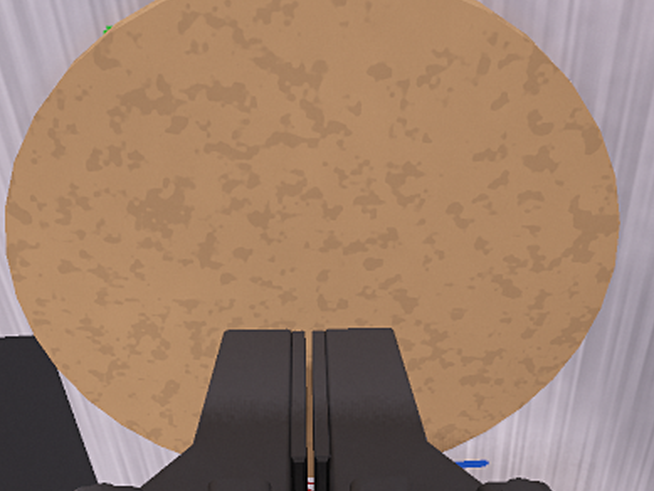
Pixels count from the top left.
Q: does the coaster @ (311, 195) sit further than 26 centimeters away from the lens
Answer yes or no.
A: No.
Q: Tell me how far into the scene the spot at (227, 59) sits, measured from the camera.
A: Around 10.2 centimeters.
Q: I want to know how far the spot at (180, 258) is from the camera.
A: Its depth is about 11.9 centimeters.
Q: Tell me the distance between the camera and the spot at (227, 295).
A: The camera is 12.4 centimeters from the spot at (227, 295).
